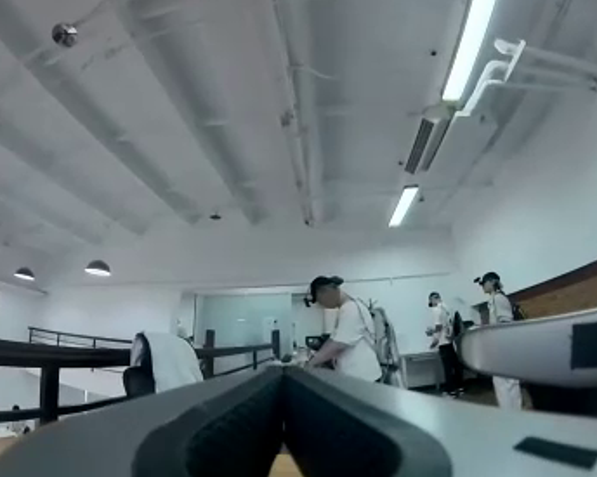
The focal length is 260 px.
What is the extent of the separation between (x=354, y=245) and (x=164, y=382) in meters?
4.85

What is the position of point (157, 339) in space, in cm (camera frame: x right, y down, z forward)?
(-59.7, 43.6, 98.4)

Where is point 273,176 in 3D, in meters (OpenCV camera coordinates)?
(-0.416, -1.056, 4.312)

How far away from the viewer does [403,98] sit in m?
2.67

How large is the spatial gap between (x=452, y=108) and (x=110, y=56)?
10.270ft

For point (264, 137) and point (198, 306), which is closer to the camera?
point (264, 137)

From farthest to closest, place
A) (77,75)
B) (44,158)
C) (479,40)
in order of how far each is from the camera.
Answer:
(44,158) > (77,75) > (479,40)

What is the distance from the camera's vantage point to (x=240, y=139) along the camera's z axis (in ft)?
11.26

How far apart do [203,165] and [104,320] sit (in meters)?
4.45

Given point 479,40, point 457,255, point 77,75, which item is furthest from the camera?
point 457,255

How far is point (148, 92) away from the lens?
2.56 metres

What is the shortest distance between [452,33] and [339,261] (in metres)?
4.21

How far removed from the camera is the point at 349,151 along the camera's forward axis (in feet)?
11.75

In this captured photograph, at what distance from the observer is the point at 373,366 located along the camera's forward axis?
178.6 centimetres

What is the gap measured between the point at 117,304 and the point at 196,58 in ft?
18.16

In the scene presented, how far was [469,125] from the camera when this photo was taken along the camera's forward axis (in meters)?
2.25

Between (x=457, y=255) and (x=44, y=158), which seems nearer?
(x=44, y=158)

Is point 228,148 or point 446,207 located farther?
point 446,207

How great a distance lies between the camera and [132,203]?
4818 mm

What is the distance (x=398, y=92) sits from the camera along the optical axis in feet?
8.55

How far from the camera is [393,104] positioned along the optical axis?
277.3 centimetres

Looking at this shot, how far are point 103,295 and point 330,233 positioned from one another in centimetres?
554.0

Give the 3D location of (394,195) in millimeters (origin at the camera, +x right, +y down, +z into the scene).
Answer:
(1744, -778, 4591)
